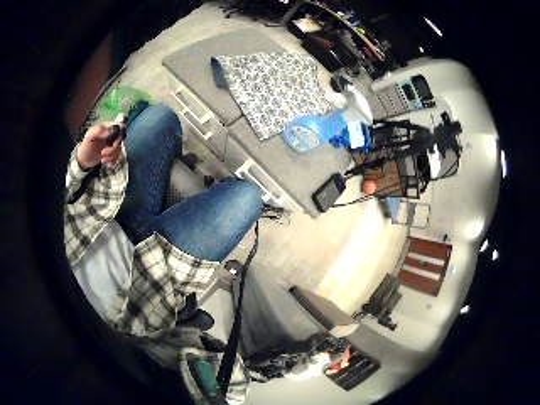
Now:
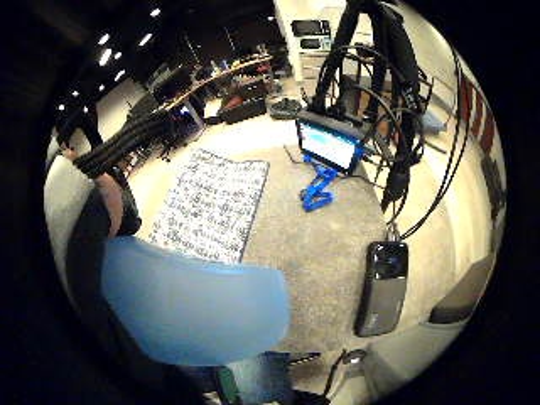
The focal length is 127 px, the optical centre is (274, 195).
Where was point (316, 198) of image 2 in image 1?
moved
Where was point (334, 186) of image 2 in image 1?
moved
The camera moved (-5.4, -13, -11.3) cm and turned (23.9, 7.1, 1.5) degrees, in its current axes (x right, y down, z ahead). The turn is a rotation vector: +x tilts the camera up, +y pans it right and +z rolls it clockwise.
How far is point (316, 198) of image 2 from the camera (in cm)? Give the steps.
Match in image 1: it moved, so can't triangulate
Estimated depth ≈ 19.2 cm
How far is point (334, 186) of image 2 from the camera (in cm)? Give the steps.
Match in image 1: it moved, so can't triangulate
Estimated depth ≈ 19.4 cm
